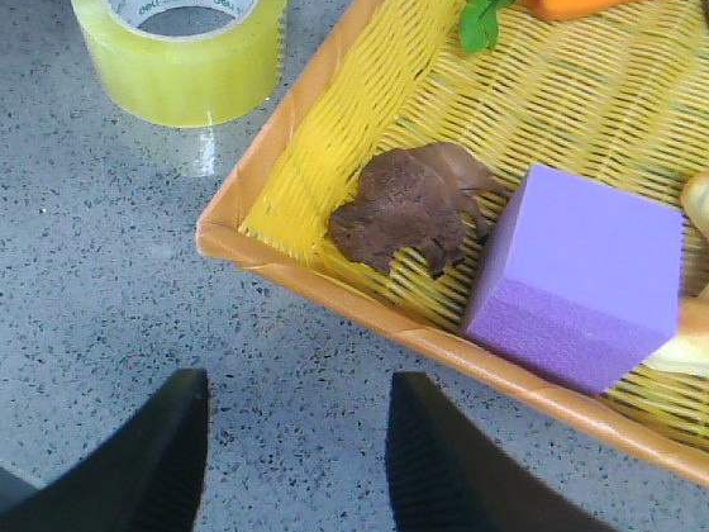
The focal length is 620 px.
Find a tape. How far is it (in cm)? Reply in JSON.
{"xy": [209, 77], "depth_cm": 30.9}
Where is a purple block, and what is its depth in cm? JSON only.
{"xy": [575, 297], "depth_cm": 21.9}
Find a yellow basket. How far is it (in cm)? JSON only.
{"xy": [598, 96], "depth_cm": 34.1}
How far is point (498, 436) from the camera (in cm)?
26.7
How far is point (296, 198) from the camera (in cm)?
25.9
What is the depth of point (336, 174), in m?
0.29
